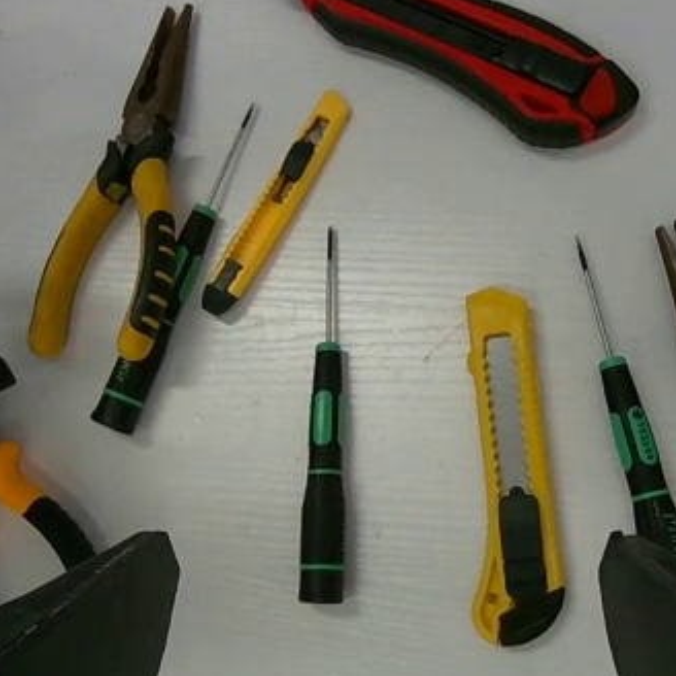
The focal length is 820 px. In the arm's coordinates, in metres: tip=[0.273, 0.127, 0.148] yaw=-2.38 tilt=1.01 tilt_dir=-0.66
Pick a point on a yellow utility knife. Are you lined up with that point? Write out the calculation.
Yellow utility knife: at (520, 594)
Going straight down, the gripper lands at: (481, 551)
Error right in the picture ≈ 0.014 m
Error up in the picture ≈ -0.015 m
Picture right, in the arm's axes = (cos(yaw), sin(yaw)) = (cos(-2.38), sin(-2.38)) = (-0.724, -0.690)
Picture up, in the arm's axes = (-sin(yaw), cos(yaw)) = (0.690, -0.724)
Move = error right × picture right + error up × picture up = 0.014 × (-0.724, -0.690) + (-0.015) × (0.690, -0.724) = (-0.020, 0.001) m
Goal = tip + move = (0.273, 0.127) + (-0.020, 0.001) = (0.253, 0.128) m
Distance to move = √((-0.020)² + 0.001²) = 0.02002 m
Lined up (within 0.02 m)? 0.02002 ≥ 0.02, so no
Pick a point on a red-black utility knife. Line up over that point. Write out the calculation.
Red-black utility knife: at (534, 75)
Going straight down, the gripper lands at: (481, 551)
Error right in the picture ≈ 0.024 m
Error up in the picture ≈ 0.170 m
Picture right, in the arm's axes = (cos(yaw), sin(yaw)) = (cos(-2.38), sin(-2.38)) = (-0.724, -0.690)
Picture up, in the arm's axes = (-sin(yaw), cos(yaw)) = (0.690, -0.724)
Move = error right × picture right + error up × picture up = 0.024 × (-0.724, -0.690) + 0.170 × (0.690, -0.724) = (0.100, -0.140) m
Goal = tip + move = (0.273, 0.127) + (0.100, -0.140) = (0.373, -0.013) m
Distance to move = √(0.100² + (-0.140)²) = 0.172 m
Already lined up (within 0.02 m)? 0.172 ≥ 0.02, so no
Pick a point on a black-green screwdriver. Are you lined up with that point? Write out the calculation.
Black-green screwdriver: at (322, 501)
Going straight down, the gripper lands at: (481, 551)
Error right in the picture ≈ -0.056 m
Error up in the picture ≈ 0.018 m
Picture right, in the arm's axes = (cos(yaw), sin(yaw)) = (cos(-2.38), sin(-2.38)) = (-0.724, -0.690)
Picture up, in the arm's axes = (-sin(yaw), cos(yaw)) = (0.690, -0.724)
Move = error right × picture right + error up × picture up = -0.056 × (-0.724, -0.690) + 0.018 × (0.690, -0.724) = (0.053, 0.026) m
Goal = tip + move = (0.273, 0.127) + (0.053, 0.026) = (0.326, 0.153) m
Distance to move = √(0.053² + 0.026²) = 0.059 m
Lined up (within 0.02 m)? 0.059 ≥ 0.02, so no
